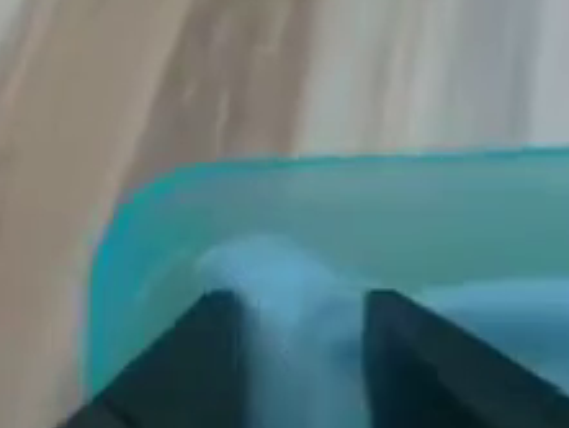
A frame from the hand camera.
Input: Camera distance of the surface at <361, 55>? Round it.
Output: 21 cm
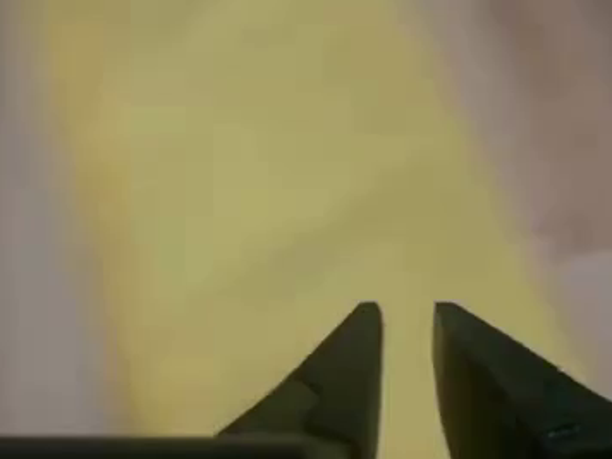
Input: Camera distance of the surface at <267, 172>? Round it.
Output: 22 cm
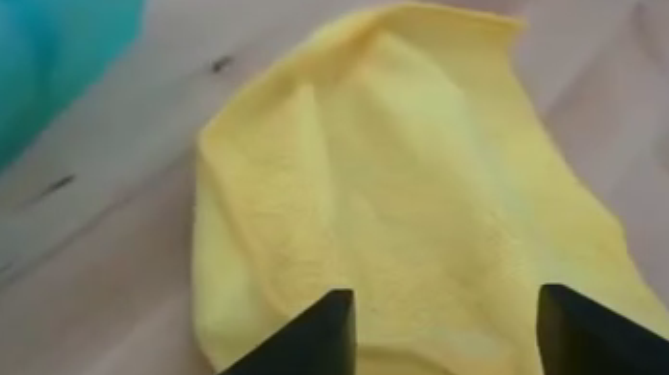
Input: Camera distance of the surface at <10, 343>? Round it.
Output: 16 cm
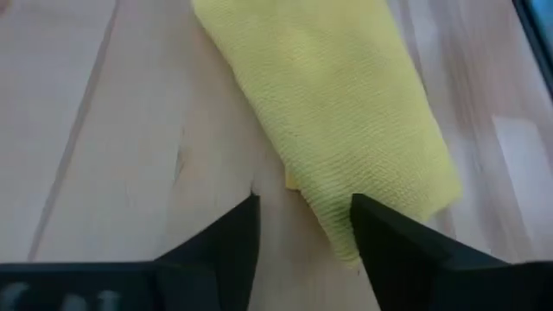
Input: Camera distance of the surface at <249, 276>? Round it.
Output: 8 cm
